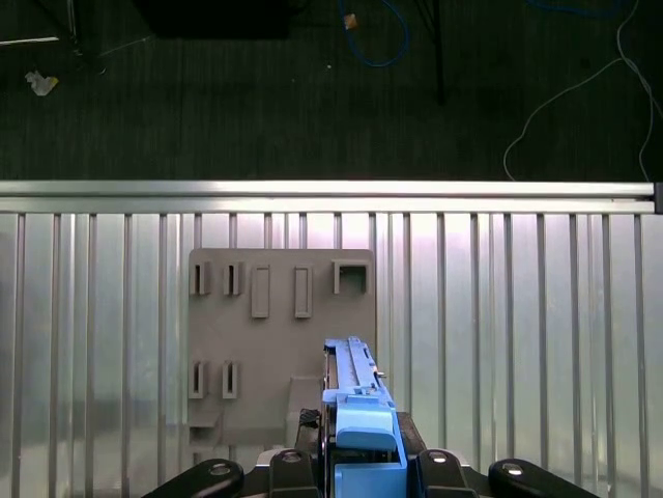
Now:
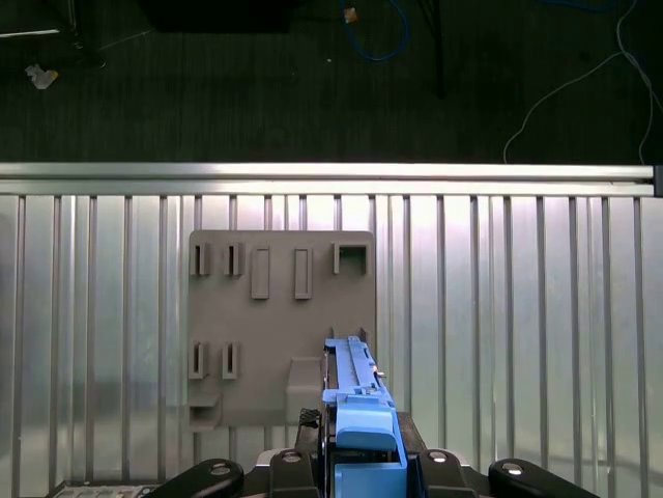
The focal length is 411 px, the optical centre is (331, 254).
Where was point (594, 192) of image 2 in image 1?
[594, 209]
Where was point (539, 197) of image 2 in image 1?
[539, 214]
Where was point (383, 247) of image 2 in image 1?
[384, 266]
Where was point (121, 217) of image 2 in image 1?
[121, 235]
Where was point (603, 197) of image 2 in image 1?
[604, 214]
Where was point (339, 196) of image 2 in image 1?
[339, 214]
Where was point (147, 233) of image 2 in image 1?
[147, 252]
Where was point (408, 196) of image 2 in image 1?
[408, 214]
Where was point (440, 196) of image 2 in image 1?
[441, 214]
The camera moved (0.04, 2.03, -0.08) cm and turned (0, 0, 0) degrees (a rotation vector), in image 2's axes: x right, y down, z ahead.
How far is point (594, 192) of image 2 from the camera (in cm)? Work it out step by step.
In image 1: (594, 209)
Lens distortion: small
Corrected for the turn = (594, 209) rotated by (0, 0, 0) degrees = (594, 209)
Shift in y = 209 − 192 = 17 px
Pixels from centre = 209 − 254 = -45 px
Depth = (focal length × move down − pixels from centre × move ahead) ÷ shift = (411 × 2.03 − (-45) × (-0.08)) ÷ 17 = (834.33 − 3.6) ÷ 17 = 830.73 ÷ 17 = 48.9 cm
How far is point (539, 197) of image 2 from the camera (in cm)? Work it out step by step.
In image 1: (539, 214)
Lens distortion: small
Corrected for the turn = (539, 214) rotated by (0, 0, 0) degrees = (539, 214)
Shift in y = 214 − 197 = 17 px
Pixels from centre = 214 − 254 = -40 px
Depth = (focal length × move down − pixels from centre × move ahead) ÷ shift = (411 × 2.03 − (-40) × (-0.08)) ÷ 17 = (834.33 − 3.2) ÷ 17 = 831.13 ÷ 17 = 48.9 cm
